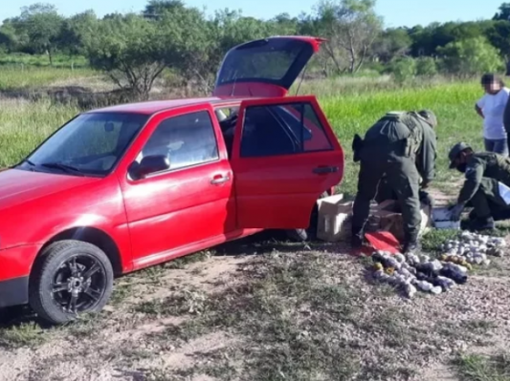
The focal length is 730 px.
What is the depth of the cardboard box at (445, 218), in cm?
788.9
